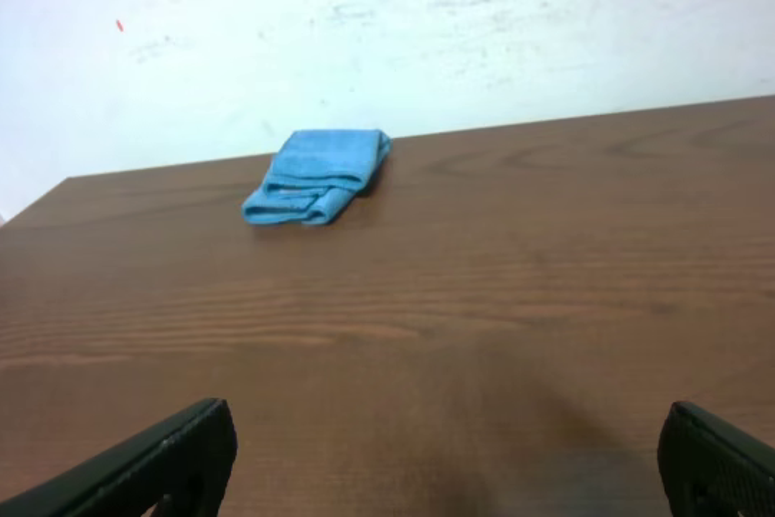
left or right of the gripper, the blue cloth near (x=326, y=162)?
left
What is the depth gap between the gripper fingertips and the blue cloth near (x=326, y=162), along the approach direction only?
around 41.2 centimetres
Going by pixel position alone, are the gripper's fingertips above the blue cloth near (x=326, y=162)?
no
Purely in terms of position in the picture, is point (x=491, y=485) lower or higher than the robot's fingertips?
lower
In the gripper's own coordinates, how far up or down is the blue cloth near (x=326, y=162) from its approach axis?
down 5.2 centimetres
